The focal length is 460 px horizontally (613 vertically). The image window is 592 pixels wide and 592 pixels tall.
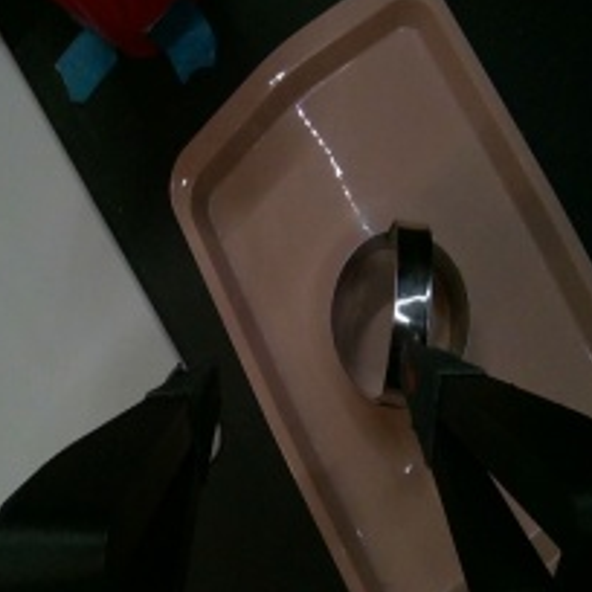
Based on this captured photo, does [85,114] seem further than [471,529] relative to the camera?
Yes

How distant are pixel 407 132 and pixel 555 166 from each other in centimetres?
7.3

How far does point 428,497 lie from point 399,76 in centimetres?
16.0

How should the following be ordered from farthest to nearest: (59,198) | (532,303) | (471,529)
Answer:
(59,198) > (532,303) > (471,529)

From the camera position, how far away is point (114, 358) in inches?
9.49

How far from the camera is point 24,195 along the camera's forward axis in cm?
25.6

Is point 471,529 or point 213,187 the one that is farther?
point 213,187

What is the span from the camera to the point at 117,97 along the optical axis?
257mm

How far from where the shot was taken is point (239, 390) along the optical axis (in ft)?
0.765

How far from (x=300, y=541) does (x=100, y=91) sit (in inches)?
8.45

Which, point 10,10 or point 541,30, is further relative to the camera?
point 10,10

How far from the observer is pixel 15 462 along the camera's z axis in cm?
24.1

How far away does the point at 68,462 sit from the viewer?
83 mm

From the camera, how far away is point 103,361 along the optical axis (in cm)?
24.2

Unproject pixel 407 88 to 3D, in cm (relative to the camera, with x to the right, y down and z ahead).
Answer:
(5.8, -8.0, 23.8)

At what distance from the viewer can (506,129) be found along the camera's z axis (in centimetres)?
22.1

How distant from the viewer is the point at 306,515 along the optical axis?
0.223 m

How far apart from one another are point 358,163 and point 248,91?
0.210ft

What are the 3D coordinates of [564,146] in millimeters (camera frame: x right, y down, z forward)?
(133, -55, 227)

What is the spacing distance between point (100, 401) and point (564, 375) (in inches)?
9.19

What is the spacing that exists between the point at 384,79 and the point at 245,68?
0.075 m

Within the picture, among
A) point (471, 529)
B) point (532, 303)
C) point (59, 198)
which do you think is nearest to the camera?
point (471, 529)

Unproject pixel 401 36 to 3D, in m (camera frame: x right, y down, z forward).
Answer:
(0.055, -0.102, 0.241)
